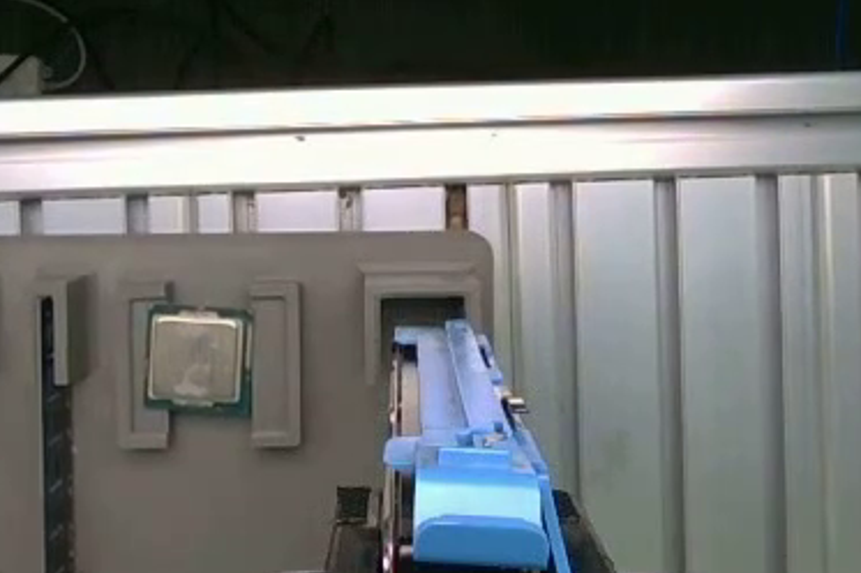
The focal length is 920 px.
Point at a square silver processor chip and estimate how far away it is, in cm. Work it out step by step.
Position in the image: (197, 347)
Opposite edges: (149, 356), (248, 360)
Apparent size = √((248 - 149)² + (360 - 356)²) = 99 px
True size ≈ 3.5 cm
Depth = focal length · true size / apparent size = 920 · 3.5 / 99 = 32.5 cm
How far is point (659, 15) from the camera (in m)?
1.19
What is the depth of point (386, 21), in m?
1.18
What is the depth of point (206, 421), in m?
0.33
